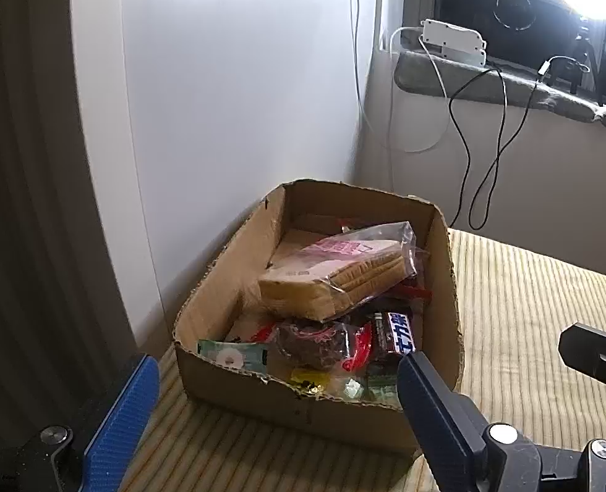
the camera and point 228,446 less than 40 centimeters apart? yes
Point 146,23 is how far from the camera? roughly 17.7 centimeters
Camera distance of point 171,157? roughly 24.0 centimeters
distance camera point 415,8 roughly 115.8 centimeters
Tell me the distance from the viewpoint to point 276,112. roughly 37.2 centimeters
